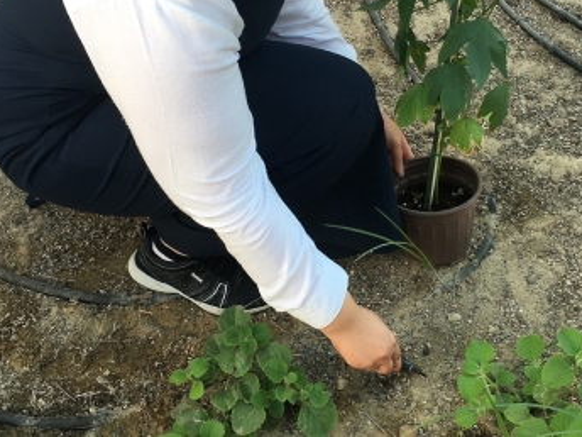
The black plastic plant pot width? approximately 0.12 m
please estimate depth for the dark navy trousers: approximately 1.75 m
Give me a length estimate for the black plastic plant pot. approximately 0.18 m
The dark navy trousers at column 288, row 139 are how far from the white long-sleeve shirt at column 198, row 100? approximately 0.36 m
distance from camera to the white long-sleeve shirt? approximately 1.41 m
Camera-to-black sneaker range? approximately 1.93 m
